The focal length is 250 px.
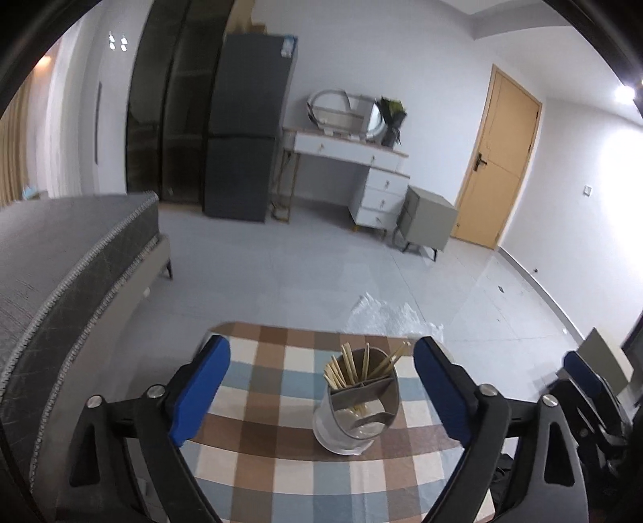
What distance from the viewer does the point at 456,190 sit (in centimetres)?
225.4

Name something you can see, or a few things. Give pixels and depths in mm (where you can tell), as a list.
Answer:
- cup (355, 406)
- checked counter (257, 439): 344 mm

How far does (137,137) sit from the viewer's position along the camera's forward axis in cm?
133.7

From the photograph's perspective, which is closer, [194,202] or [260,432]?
[260,432]

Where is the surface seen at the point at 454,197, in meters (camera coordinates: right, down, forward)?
(1.436, -0.825, 2.296)

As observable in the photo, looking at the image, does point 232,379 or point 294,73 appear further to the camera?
point 294,73

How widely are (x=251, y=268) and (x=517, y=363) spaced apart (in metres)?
1.670

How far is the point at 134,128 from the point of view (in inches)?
50.47

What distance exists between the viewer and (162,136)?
1383 mm

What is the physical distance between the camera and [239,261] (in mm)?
1361

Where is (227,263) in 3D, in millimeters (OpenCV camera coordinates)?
(-524, -64, 1329)

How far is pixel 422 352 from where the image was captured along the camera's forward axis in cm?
10.3

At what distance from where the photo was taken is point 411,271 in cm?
169.2

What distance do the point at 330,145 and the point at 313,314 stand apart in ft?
3.782

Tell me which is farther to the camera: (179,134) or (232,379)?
(179,134)

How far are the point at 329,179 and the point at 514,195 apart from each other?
233.4cm

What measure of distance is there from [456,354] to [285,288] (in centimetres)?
94.5

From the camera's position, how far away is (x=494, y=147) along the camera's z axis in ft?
6.403
